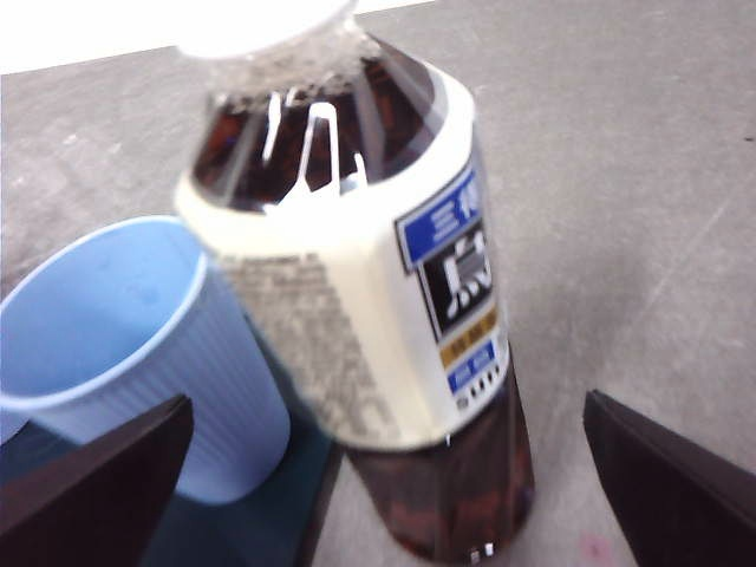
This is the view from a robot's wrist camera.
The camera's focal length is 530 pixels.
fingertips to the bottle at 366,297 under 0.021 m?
No
